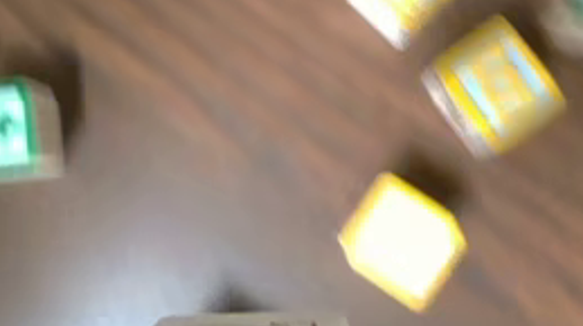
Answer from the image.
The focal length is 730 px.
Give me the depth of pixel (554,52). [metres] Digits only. 0.282
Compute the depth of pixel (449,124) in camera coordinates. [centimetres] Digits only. 28.2
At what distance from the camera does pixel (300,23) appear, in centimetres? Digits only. 28.5
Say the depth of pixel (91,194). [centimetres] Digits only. 28.3
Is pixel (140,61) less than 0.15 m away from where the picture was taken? no
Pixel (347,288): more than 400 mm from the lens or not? no
